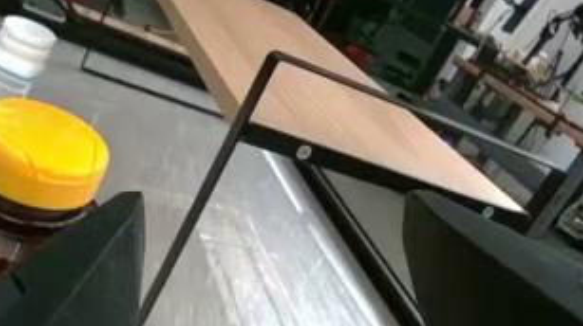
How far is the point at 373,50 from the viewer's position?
472.5 cm

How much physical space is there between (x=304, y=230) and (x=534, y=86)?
3.582m

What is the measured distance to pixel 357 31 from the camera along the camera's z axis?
465.4cm

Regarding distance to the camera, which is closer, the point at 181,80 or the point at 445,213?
the point at 445,213

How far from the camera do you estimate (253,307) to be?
0.438 meters

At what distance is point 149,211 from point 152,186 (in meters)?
0.036

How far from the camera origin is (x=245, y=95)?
28.1 centimetres

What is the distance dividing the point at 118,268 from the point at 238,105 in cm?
21.0

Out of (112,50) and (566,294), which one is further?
(112,50)

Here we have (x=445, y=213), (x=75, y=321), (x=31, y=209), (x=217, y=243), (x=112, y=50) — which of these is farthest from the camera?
(x=112, y=50)

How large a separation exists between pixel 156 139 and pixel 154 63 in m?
0.190

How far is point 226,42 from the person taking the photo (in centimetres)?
37.8

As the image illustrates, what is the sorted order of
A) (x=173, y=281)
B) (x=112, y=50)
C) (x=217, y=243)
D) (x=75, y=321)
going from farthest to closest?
(x=112, y=50) → (x=217, y=243) → (x=173, y=281) → (x=75, y=321)

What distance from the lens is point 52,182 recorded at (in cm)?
18.9

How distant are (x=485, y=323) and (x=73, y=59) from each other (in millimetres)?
642

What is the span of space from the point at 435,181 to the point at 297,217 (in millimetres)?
282

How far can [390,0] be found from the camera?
15.198ft

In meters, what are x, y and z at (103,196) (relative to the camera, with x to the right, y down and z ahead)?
(-0.141, 0.025, 0.452)

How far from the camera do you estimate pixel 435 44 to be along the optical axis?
4762 millimetres

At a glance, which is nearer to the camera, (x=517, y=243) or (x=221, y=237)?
(x=517, y=243)

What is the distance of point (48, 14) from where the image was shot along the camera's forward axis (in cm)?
68.2

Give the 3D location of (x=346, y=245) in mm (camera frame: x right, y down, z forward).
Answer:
(51, 78, 607)

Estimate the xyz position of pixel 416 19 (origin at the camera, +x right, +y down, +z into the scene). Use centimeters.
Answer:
(93.6, -109.4, 472.3)
